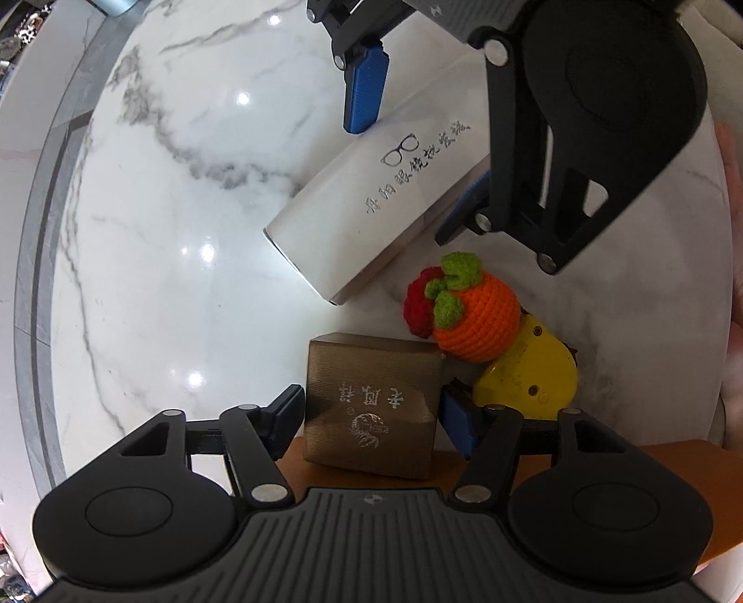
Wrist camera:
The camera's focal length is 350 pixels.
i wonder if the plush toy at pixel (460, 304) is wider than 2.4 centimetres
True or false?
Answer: True.
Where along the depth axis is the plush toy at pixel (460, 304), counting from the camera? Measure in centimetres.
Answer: The camera is 13.9 centimetres from the plush toy at pixel (460, 304).
